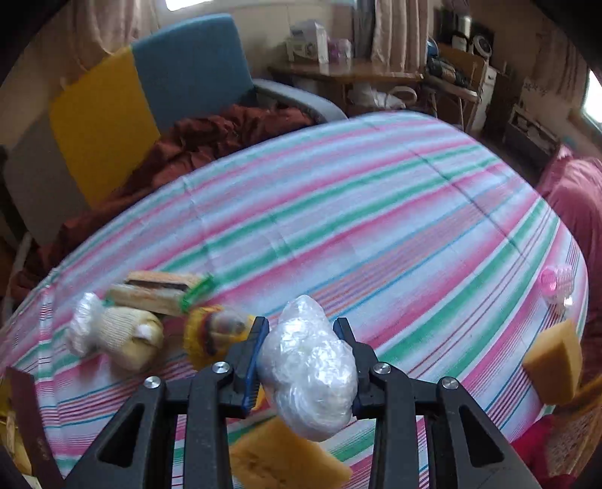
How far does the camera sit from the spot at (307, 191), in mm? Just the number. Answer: 265
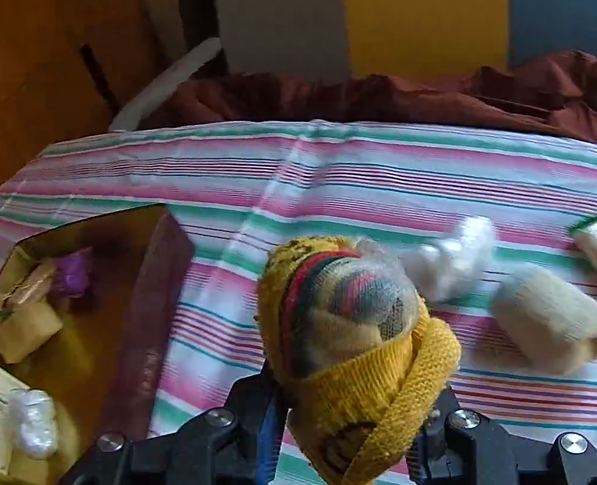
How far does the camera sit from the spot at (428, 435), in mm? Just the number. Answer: 72
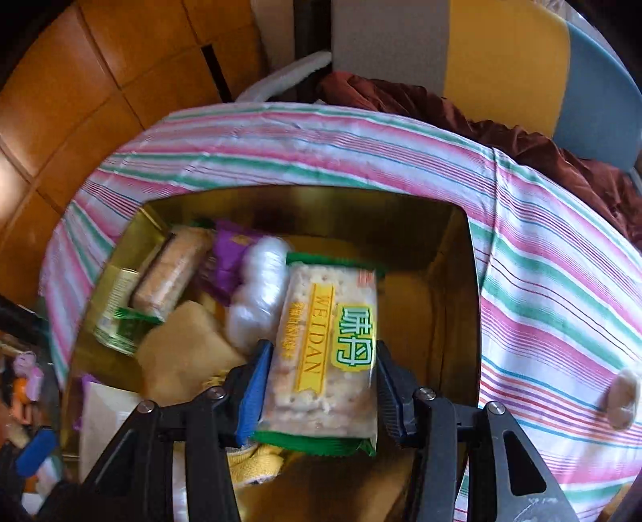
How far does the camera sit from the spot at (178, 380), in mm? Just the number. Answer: 113
